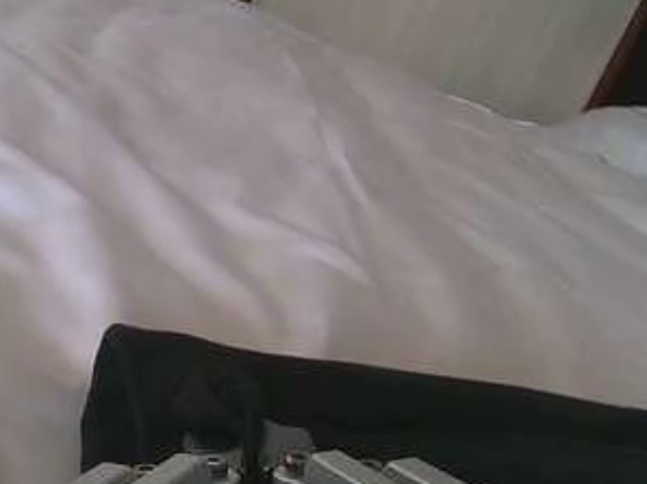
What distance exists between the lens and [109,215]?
0.400 m

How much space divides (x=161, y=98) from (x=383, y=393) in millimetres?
459

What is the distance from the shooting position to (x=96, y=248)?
0.356 metres

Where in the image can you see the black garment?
(539, 476)

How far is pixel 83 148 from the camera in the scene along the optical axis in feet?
1.544

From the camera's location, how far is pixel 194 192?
492mm

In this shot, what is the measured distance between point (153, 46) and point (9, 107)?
0.384 metres

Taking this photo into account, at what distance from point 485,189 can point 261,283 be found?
443 millimetres

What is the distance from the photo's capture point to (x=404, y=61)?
364.1cm

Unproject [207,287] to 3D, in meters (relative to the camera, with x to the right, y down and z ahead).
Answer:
(-0.052, 0.021, 0.383)

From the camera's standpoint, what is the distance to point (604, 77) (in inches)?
147.76

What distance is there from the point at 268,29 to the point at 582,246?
2.311 ft

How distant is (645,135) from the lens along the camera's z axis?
5.191 ft

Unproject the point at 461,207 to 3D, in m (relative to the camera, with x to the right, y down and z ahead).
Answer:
(0.108, -0.028, 0.713)

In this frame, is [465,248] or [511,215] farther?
[511,215]

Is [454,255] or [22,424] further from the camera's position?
[454,255]

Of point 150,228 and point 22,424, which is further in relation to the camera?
point 150,228

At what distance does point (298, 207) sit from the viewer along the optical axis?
530 mm
